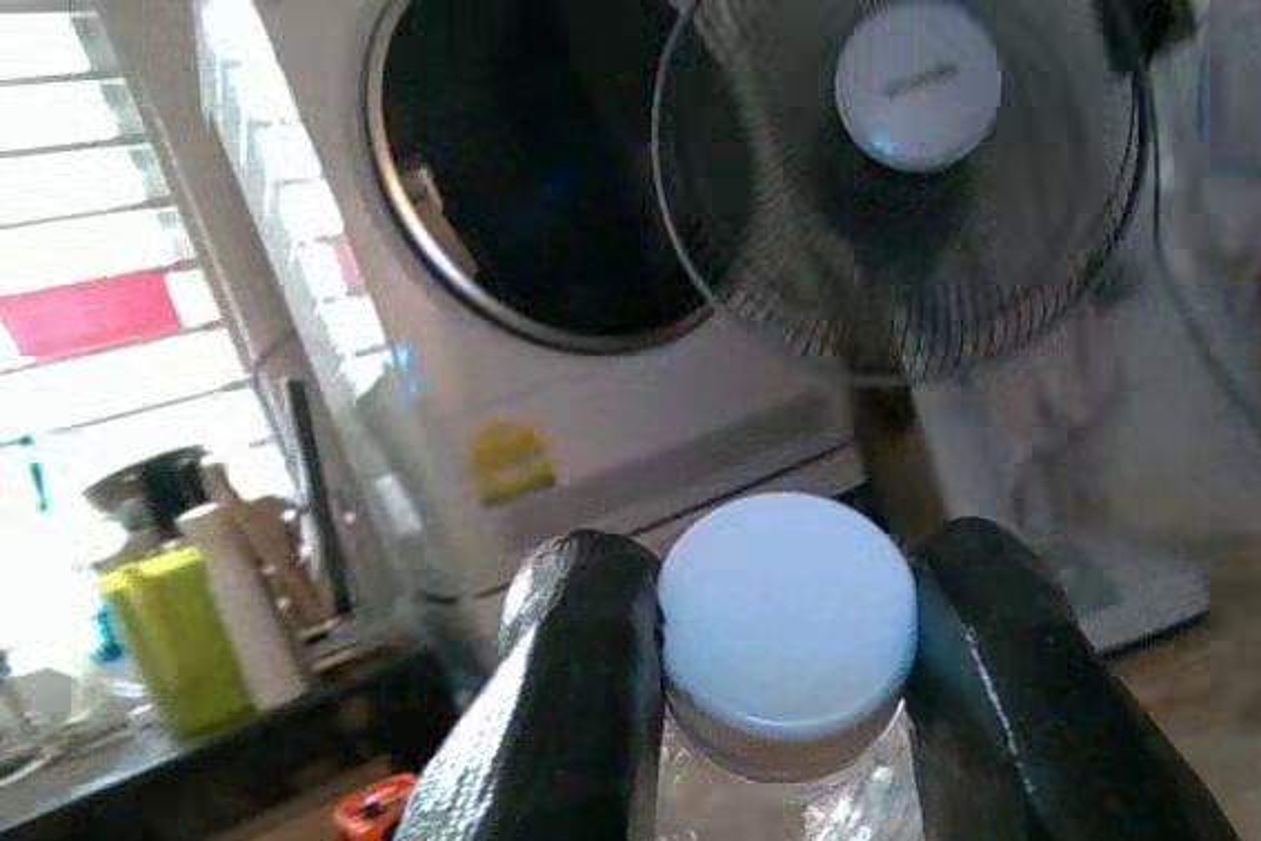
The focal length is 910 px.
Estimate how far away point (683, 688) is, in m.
0.088
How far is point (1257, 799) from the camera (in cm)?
44.0
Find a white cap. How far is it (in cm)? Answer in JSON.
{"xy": [788, 595], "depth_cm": 9.2}
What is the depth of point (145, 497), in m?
1.178
